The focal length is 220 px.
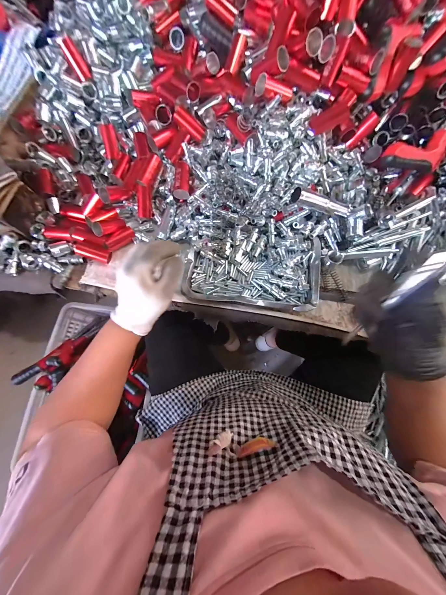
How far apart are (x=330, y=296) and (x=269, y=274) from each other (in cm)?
12.7

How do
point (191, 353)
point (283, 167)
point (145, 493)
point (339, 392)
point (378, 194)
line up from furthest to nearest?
point (339, 392) > point (191, 353) > point (378, 194) > point (283, 167) > point (145, 493)

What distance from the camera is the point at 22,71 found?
499 mm

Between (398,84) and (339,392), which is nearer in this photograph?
(398,84)

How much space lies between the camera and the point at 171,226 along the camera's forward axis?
46.6cm

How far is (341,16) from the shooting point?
37.4 centimetres

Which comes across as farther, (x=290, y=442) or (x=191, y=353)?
(x=191, y=353)

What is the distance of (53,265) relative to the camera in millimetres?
450

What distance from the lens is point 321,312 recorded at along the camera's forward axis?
42.3 cm

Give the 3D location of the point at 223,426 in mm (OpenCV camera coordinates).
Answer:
(1, 157, 266)

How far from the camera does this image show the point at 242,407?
306mm

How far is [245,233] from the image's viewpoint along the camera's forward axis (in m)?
0.455

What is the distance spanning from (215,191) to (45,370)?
2.435 ft

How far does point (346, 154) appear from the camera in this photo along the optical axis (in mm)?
448

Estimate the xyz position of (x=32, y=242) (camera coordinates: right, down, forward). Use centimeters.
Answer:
(-40.1, -11.7, 45.7)

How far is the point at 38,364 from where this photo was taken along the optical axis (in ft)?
2.237

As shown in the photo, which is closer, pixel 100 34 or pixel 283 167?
pixel 283 167

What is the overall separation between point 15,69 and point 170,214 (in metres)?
0.506

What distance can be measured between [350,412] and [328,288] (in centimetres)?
29.3

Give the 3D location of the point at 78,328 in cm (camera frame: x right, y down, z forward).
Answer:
(-56.4, 12.3, 85.0)

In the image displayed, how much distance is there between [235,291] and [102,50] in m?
0.604

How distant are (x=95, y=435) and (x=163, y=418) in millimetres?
252

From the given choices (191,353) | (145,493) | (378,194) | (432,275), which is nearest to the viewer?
(145,493)
